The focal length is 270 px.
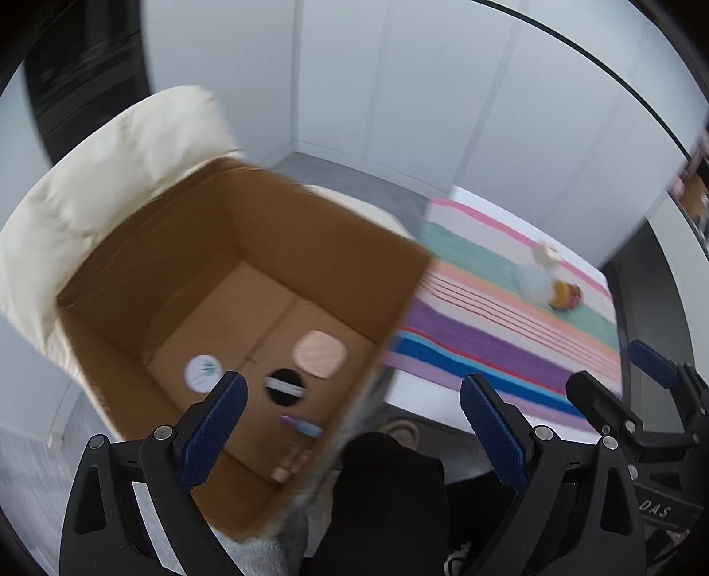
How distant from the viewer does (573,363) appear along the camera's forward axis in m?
0.395

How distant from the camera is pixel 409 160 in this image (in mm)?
1153

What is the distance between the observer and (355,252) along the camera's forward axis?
11.51 inches

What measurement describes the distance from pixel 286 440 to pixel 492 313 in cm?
38.1

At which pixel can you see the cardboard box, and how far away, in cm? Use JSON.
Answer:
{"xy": [247, 284], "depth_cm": 43.7}

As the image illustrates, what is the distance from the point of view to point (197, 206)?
30.2 cm

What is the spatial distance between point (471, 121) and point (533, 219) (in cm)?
54.8

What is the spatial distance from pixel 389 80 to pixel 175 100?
0.933 m

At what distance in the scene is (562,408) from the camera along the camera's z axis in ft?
1.141

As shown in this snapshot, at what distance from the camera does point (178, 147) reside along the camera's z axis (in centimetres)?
33.5

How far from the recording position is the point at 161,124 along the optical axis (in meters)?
0.297

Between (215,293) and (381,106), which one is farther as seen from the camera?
(381,106)

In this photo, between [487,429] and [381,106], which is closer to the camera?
[487,429]

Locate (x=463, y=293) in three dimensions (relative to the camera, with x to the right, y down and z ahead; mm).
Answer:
(188, -10, 439)

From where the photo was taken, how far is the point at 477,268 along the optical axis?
474 mm

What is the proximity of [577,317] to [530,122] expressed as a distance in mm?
809

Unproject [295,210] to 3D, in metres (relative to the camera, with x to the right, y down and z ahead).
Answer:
(-0.065, -0.100, 0.293)

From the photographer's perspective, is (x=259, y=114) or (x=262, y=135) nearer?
(x=259, y=114)
